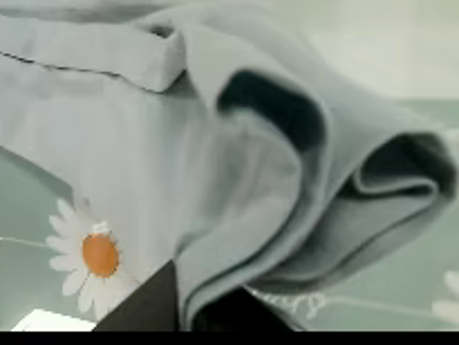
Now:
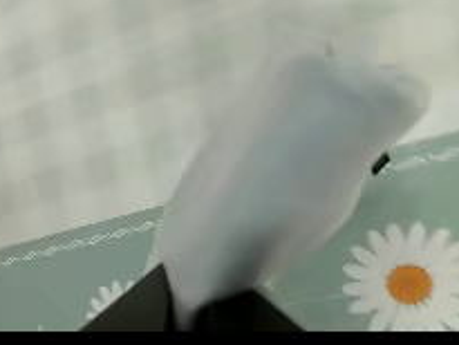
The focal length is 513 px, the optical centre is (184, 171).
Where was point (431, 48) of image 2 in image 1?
out of view
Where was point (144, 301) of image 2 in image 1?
on the gripper
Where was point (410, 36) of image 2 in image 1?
out of view
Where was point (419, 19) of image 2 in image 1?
out of view
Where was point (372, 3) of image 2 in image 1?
out of view
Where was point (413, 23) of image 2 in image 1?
out of view
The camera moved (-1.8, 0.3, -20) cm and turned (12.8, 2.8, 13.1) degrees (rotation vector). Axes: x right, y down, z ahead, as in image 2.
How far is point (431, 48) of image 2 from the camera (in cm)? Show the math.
In image 1: out of view, so can't triangulate
Depth by eye ≈ 47.9 cm
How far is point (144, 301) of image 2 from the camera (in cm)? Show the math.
In image 1: it moves with the camera, so can't triangulate
Depth by eye ≈ 14.9 cm
